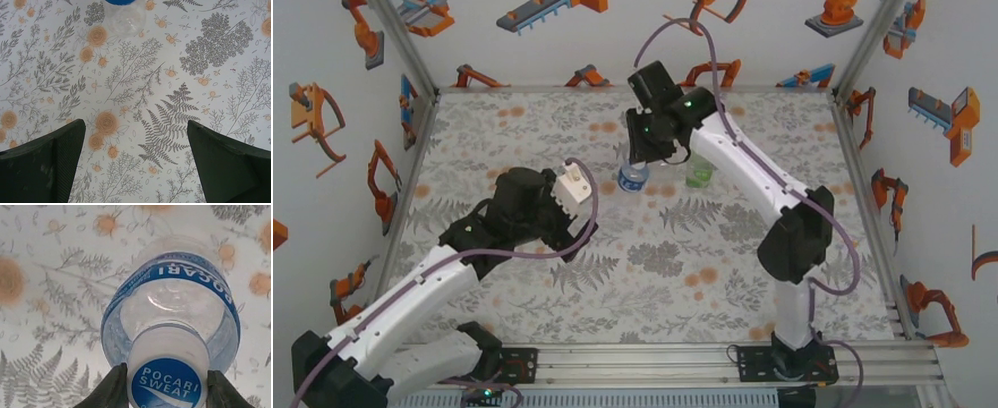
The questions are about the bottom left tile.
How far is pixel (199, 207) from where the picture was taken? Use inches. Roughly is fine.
Roughly 12 in.
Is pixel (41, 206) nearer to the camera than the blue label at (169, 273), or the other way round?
The blue label at (169, 273).
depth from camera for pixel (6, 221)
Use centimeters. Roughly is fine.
Roughly 37 cm.
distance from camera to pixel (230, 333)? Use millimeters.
Roughly 174 mm.
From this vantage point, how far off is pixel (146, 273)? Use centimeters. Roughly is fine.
Roughly 18 cm.
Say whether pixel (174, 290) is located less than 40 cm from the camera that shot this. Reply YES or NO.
YES.
